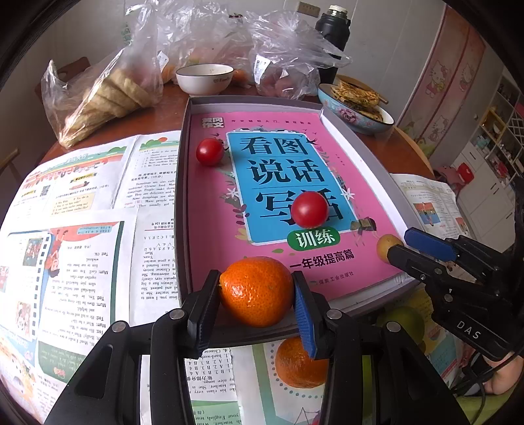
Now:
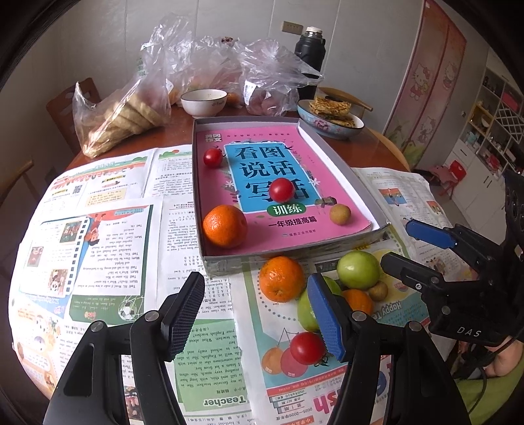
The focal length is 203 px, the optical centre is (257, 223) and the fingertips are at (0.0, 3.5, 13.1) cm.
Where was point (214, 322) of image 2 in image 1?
[211, 404]
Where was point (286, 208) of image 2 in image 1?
[314, 236]
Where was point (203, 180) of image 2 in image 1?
[194, 184]
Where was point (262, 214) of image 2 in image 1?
[281, 247]
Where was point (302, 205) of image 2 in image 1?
[335, 231]
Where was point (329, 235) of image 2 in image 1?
[370, 279]
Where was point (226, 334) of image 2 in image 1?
[228, 419]
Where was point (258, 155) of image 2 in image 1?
[273, 149]
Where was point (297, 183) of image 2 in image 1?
[327, 195]
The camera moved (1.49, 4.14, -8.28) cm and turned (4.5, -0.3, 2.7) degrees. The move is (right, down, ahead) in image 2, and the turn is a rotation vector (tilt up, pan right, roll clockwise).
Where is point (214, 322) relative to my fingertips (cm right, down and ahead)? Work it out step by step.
Same point in image 1: (211, 404)
Lens distortion: too large to triangulate
Depth ≈ 16.6 cm
Right of the camera ≈ -4.0 cm
Down from the camera ≈ 9.0 cm
From the fingertips = (right, down, depth) - fingertips = (-4.0, 9.0, 16.6) - (0.0, 3.5, 13.1) = (-4.0, 5.5, 3.5) cm
Between the fingers? no
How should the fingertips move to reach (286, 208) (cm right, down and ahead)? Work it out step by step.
Same point in image 1: (314, 236)
Lens distortion: small
With the camera's turn undone = (314, 236) rotated by (-4.5, 0.3, -2.7) degrees = (317, 249)
Parallax in y = 249 - 208 = 41 px
Pixels from centre = 249 - 223 = 26 px
Depth = (focal length * move down - pixels from centre * move ahead) / parallax = (203 * 4.14 - 26 * (-8.28)) / 41 = (840.42 - (-215.28)) / 41 = 1055.7 / 41 = 25.7 cm
Right of the camera = (x - centre x) * depth / focal length = (286 - 257) * 25.7 / 203 = 3.7 cm
Down from the camera = (y - centre y) * depth / focal length = (208 - 223) * 25.7 / 203 = -1.9 cm
From the fingertips = (right, down, depth) - fingertips = (3.7, -1.9, 25.7) - (0.0, 3.5, 13.1) = (3.7, -5.4, 12.6) cm
Between the fingers? no
